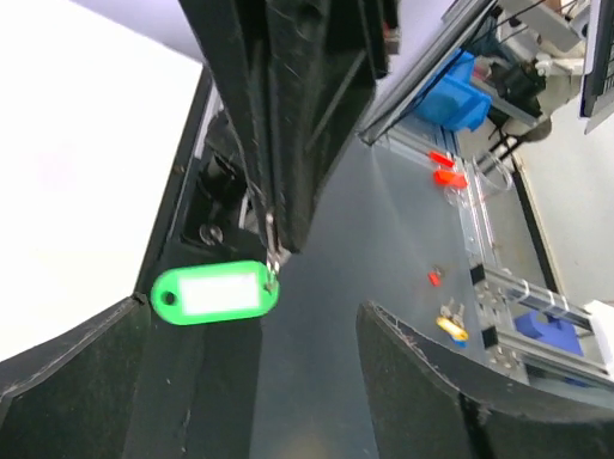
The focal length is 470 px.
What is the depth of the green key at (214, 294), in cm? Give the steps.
Actual size ≈ 2.1 cm
Edge pixels: (211, 265), (217, 322)
Apparent size = √((217 - 211)² + (322 - 265)²) = 57 px
Distance = focal length × actual size / apparent size = 470 × 2.1 / 57 = 17.3 cm
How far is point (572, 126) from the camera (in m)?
2.606
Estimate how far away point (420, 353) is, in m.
0.097
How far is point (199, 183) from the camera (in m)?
0.613
